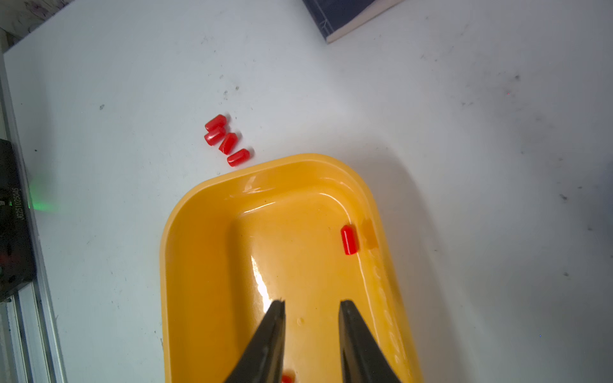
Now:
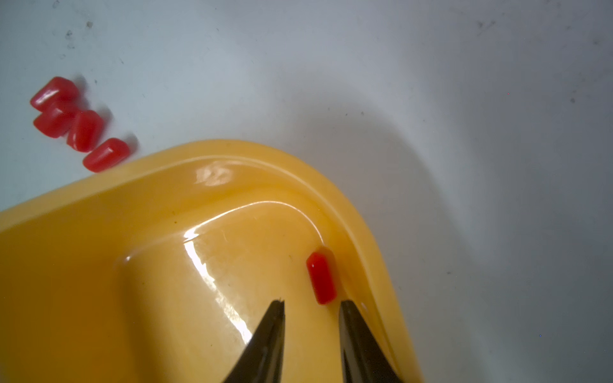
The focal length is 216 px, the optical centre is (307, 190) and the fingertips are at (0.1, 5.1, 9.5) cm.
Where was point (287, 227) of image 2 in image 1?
[329, 210]
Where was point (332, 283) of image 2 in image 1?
[354, 241]
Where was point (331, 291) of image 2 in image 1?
[353, 245]
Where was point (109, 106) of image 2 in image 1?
[241, 131]
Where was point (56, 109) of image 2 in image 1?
[217, 131]
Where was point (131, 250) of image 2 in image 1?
[239, 214]
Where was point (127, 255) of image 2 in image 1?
[236, 217]
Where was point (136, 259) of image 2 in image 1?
[240, 220]
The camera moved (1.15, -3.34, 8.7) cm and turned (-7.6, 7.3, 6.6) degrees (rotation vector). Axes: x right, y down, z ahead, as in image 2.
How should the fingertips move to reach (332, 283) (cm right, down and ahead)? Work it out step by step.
In image 1: (354, 241)
Lens distortion: small
Corrected for the turn = (354, 241) rotated by (7.6, -7.3, -6.6) degrees = (329, 207)
Disparity in y = 207 - 283 = -76 px
Pixels from centre = 207 - 190 = 17 px
Depth = (focal length * move down - pixels from centre * move ahead) / disparity = (216 * (-3.34) - 17 * 8.7) / (-76) = (-721.44 - 147.9) / (-76) = -869.34 / (-76) = 11.4 cm
Right of the camera ≈ 1.3 cm
Down from the camera ≈ 4.6 cm
From the fingertips = (right, down, depth) - fingertips = (1.3, 4.6, 11.4) - (0.1, 5.1, 9.5) = (1.2, -0.5, 1.9) cm
Between the fingers? no
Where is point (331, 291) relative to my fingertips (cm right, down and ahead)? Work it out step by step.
In image 1: (353, 245)
Lens distortion: small
Corrected for the turn = (353, 245) rotated by (7.6, -7.3, -6.6) degrees = (328, 211)
Disparity in y = 211 - 291 = -80 px
Pixels from centre = 211 - 190 = 21 px
Depth = (focal length * move down - pixels from centre * move ahead) / disparity = (216 * (-3.34) - 21 * 8.7) / (-80) = (-721.44 - 182.7) / (-80) = -904.14 / (-80) = 11.3 cm
Right of the camera ≈ 1.3 cm
Down from the camera ≈ 5.0 cm
From the fingertips = (right, down, depth) - fingertips = (1.3, 5.0, 11.3) - (0.1, 5.1, 9.5) = (1.2, -0.1, 1.8) cm
Between the fingers? no
